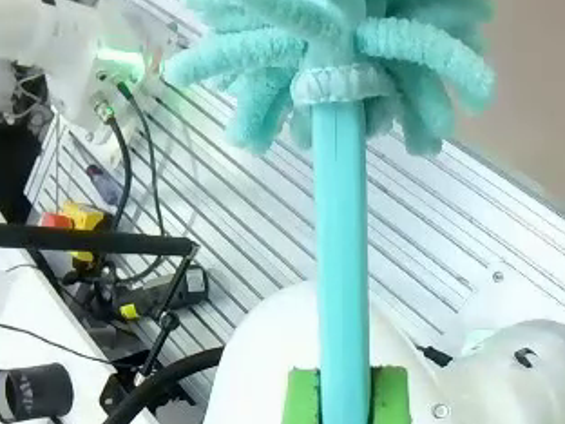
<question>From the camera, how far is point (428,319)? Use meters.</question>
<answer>Somewhere near 0.697 meters.</answer>
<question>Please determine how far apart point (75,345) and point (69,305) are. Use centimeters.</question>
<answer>Somewhere around 11.0 centimeters.</answer>
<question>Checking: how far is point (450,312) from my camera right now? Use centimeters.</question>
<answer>68.2 centimeters, roughly.</answer>
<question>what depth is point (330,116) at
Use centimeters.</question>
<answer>Depth: 11.8 centimeters.</answer>
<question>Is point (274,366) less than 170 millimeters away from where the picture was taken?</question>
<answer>no</answer>
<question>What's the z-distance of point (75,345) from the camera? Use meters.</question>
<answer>Its depth is about 0.909 meters.</answer>
